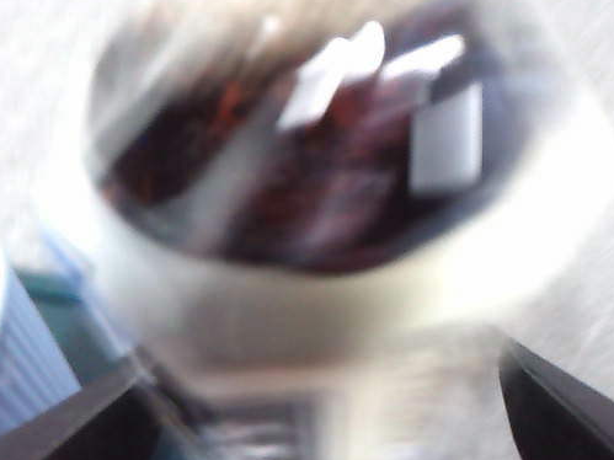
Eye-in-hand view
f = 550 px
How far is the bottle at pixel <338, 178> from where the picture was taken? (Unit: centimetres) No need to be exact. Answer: 29 cm
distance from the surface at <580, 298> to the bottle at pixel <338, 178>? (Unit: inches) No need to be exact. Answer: 5 in
